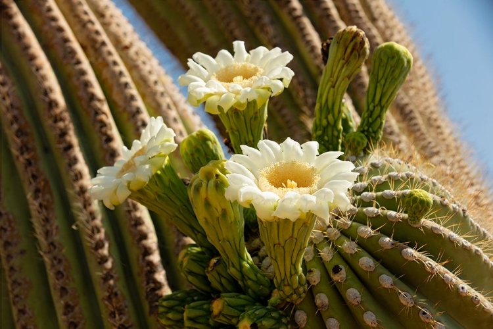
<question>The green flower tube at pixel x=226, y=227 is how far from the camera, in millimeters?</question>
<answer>676</answer>
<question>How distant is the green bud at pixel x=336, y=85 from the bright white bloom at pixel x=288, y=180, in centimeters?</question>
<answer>17.1</answer>
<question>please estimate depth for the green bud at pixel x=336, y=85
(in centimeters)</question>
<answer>78.2</answer>
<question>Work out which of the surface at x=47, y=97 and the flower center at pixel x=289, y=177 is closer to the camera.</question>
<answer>flower center at pixel x=289, y=177</answer>
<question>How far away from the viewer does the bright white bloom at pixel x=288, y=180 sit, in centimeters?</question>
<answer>63.6</answer>
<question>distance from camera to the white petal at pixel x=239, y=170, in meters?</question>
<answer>0.630</answer>
